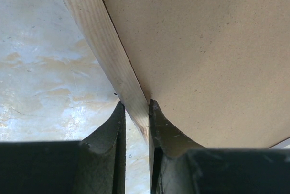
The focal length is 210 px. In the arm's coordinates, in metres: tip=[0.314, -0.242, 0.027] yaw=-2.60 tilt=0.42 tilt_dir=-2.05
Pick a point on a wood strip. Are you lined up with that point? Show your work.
Wood strip: pixel (100, 31)
Going straight down, the gripper lands at: (135, 98)
Offset right in the image: about -0.020 m
Offset up in the image: about 0.056 m
Image right, in the arm's axes = (cos(yaw), sin(yaw)) = (cos(-2.60), sin(-2.60)) = (-0.857, -0.516)
Image up, in the arm's axes = (-sin(yaw), cos(yaw)) = (0.516, -0.857)
Move = offset right * image right + offset up * image up = -0.020 * (-0.857, -0.516) + 0.056 * (0.516, -0.857) = (0.046, -0.038) m
New position = tip + move = (0.314, -0.242) + (0.046, -0.038) = (0.360, -0.280) m
Distance to move = sqrt(0.046^2 + (-0.038)^2) = 0.060 m
Lined up (within 0.02 m)? 0.060 >= 0.02, so no
